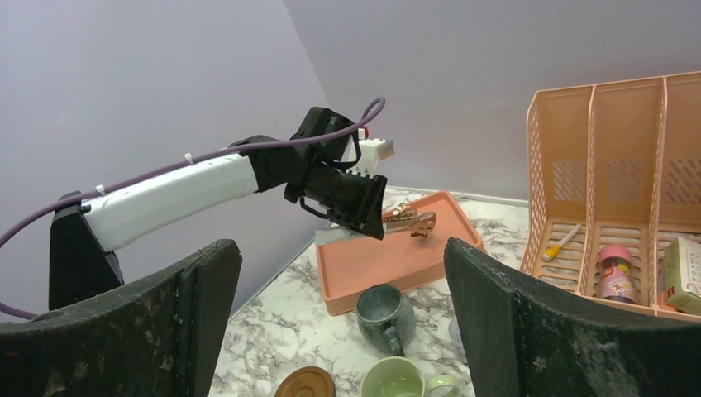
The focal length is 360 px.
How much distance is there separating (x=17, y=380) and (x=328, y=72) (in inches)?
37.47

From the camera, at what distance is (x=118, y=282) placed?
0.378m

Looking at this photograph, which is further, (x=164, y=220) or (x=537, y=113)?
(x=537, y=113)

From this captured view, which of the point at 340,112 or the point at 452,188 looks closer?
the point at 452,188

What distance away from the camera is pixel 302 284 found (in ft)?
2.711

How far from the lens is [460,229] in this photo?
76.8 centimetres

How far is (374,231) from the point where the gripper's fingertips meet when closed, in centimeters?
45.9

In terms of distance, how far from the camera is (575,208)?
2.184 ft

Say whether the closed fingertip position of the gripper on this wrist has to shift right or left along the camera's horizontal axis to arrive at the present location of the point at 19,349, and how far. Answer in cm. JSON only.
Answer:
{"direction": "left", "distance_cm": 4.4}

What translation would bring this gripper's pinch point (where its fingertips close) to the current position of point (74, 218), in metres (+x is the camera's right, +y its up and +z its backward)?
(-0.273, 0.001, -0.207)

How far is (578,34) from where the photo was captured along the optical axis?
54.8cm

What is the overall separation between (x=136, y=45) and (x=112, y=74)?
7.1cm

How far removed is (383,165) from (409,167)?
88 mm

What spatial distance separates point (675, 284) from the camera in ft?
1.573

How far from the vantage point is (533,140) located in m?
0.581

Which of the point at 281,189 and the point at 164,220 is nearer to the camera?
the point at 164,220

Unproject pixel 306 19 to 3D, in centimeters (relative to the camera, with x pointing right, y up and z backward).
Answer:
(-11.2, 44.1, -86.8)

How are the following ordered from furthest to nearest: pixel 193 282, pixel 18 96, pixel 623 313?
pixel 18 96
pixel 193 282
pixel 623 313

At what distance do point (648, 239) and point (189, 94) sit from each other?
0.889 metres

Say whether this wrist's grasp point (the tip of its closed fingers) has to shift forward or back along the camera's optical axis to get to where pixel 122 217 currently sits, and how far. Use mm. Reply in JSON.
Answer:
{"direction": "forward", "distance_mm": 229}

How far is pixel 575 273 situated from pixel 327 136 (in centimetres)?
47.4

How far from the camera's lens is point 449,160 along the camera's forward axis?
0.863 meters

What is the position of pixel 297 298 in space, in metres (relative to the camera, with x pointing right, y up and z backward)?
(-0.122, -0.215, -0.795)

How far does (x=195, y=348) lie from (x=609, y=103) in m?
0.638

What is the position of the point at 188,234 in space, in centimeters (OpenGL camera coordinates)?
(-35.3, -7.2, -77.1)

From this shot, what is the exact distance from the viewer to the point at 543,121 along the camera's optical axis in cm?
59.0

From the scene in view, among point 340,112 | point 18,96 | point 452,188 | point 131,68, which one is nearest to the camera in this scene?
point 18,96
